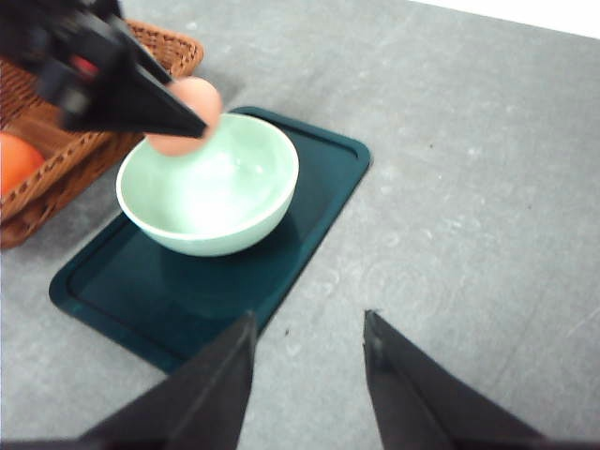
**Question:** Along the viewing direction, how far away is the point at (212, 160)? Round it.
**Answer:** about 36 centimetres

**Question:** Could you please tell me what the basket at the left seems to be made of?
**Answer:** It seems to be made of woven wicker.

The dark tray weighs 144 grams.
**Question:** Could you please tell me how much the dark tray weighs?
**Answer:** The dark tray weighs 144 grams.

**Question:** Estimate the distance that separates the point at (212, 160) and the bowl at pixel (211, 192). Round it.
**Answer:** about 3 centimetres

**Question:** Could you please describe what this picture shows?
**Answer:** A dark gripper holds an egg-like object over a pale green bowl on a dark tray, with a woven basket to the left on a grey surface.

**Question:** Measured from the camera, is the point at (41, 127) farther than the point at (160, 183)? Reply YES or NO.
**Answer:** YES

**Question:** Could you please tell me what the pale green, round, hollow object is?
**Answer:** A bowl.

